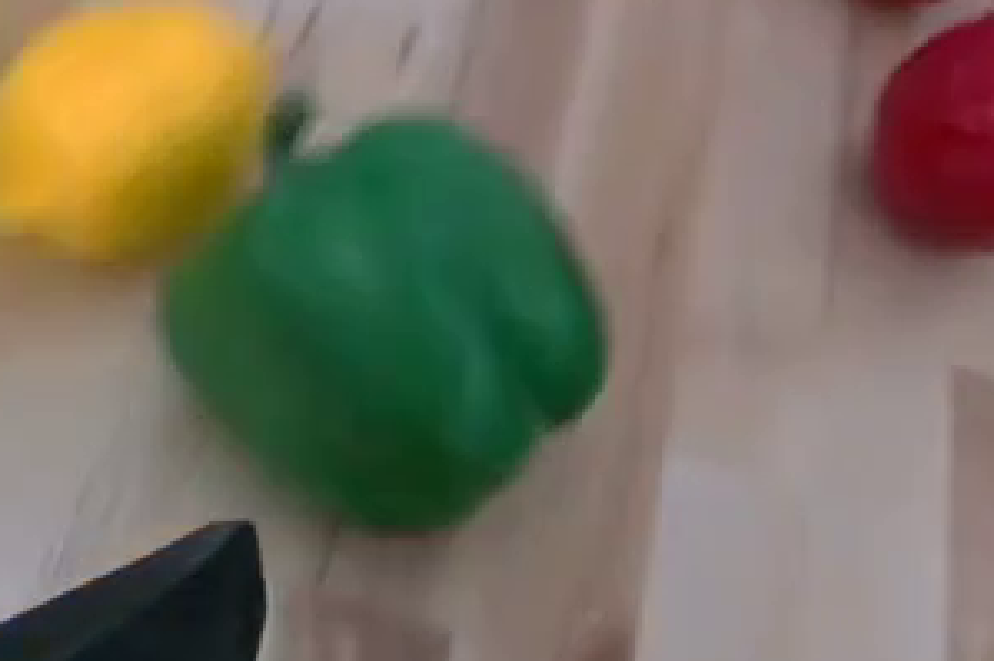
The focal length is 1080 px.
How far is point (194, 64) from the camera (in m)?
0.23
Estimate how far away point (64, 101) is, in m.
0.22
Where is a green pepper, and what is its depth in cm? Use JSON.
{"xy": [380, 307], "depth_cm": 19.2}
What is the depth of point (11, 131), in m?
0.22
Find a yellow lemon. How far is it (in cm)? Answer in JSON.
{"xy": [131, 94], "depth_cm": 22.0}
